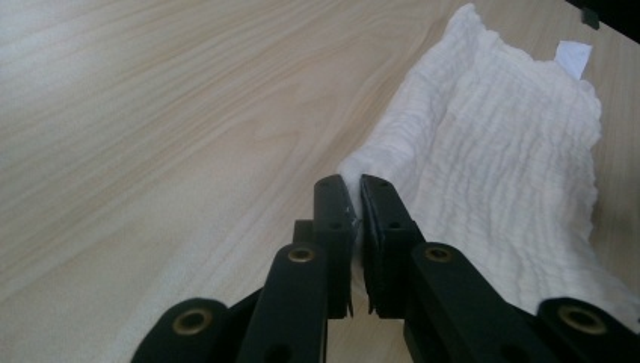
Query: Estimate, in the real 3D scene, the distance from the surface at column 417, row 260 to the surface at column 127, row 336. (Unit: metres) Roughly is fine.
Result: 0.10 metres
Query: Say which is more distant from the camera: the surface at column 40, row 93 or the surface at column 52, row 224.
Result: the surface at column 40, row 93
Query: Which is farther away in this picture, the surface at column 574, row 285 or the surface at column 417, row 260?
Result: the surface at column 574, row 285
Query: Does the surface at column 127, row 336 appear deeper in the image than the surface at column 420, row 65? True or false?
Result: false
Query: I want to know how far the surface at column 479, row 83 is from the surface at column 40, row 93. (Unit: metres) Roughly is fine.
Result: 0.27 metres
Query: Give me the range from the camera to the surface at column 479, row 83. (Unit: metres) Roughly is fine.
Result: 0.24 metres
